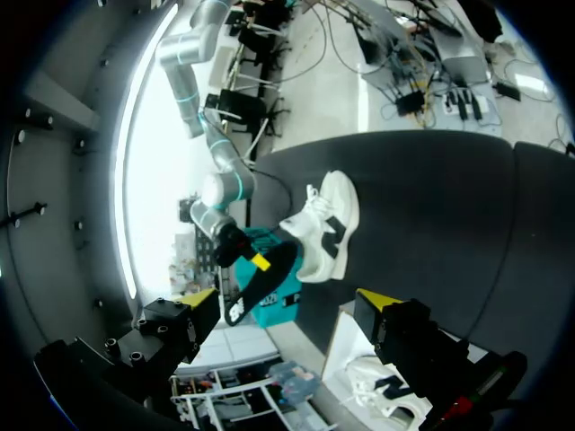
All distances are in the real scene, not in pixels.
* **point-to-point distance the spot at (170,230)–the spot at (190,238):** 43 centimeters
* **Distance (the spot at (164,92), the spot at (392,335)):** 387 centimeters
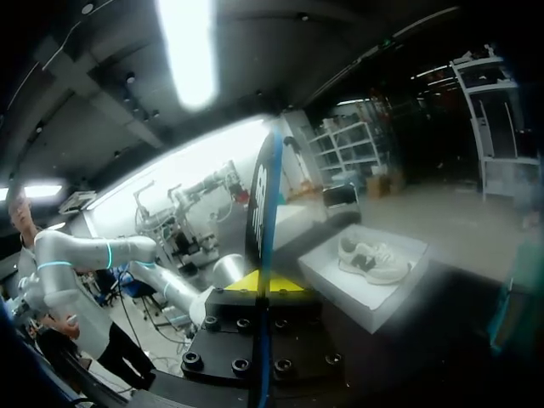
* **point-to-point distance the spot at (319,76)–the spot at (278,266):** 408 centimeters
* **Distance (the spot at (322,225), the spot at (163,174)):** 406 centimeters
